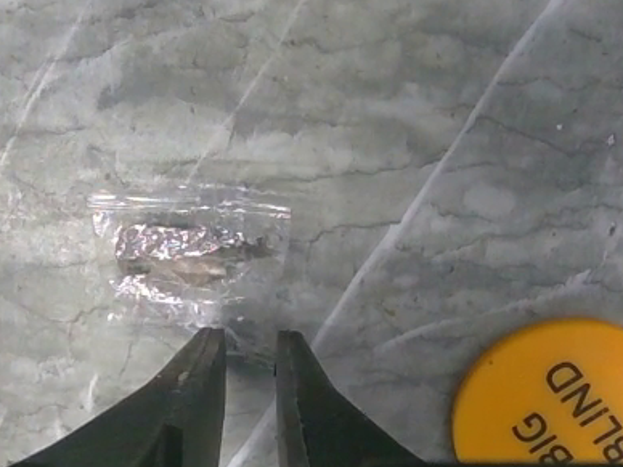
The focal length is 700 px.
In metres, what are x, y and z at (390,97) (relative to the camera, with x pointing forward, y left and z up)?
(0.138, -0.015, 0.027)

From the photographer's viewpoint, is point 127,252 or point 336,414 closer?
point 336,414

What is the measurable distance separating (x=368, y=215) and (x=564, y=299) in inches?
1.77

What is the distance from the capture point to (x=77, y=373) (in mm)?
155

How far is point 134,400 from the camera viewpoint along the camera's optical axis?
0.10 meters

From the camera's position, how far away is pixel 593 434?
15.2 cm

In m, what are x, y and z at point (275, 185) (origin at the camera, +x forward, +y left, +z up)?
(0.143, 0.008, 0.010)

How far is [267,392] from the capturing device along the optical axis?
6.13 inches

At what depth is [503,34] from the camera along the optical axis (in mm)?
135

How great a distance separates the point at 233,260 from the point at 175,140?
28mm

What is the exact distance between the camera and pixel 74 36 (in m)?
0.14

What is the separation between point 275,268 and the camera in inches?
5.82

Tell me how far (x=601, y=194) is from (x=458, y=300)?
3.5 cm

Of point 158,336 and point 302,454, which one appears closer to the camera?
point 302,454

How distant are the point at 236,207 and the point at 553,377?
7.6cm

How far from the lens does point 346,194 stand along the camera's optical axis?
0.470ft

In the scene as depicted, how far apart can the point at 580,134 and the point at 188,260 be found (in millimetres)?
83

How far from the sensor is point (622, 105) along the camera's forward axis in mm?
138

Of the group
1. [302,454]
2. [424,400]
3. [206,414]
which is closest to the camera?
[302,454]

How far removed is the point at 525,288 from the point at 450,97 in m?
0.04

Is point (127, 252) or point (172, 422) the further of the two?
point (127, 252)

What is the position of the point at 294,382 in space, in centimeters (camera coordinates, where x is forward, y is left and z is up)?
(10.8, 0.3, -2.3)

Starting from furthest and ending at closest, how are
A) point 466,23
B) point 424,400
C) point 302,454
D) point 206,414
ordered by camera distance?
point 424,400 → point 466,23 → point 206,414 → point 302,454
